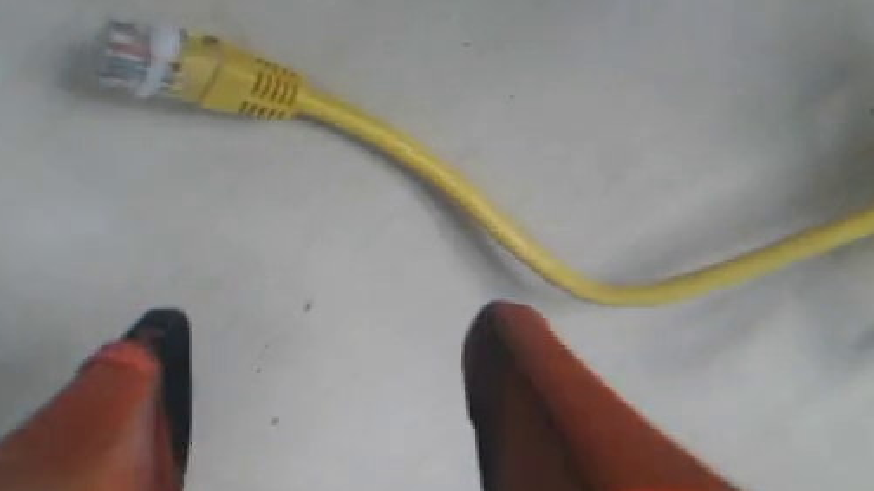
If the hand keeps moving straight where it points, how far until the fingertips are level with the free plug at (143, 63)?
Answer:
Around 40 millimeters to go.
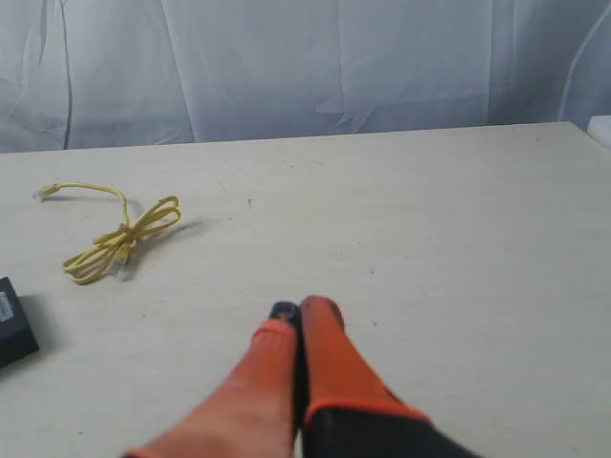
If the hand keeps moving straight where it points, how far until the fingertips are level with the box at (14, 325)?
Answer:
Around 206 millimeters to go.
